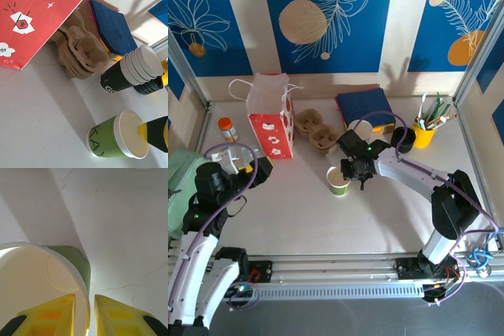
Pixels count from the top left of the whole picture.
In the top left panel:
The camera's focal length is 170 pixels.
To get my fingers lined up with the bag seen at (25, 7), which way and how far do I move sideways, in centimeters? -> 7.1 centimeters to the left
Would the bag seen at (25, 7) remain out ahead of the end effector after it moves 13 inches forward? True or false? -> false
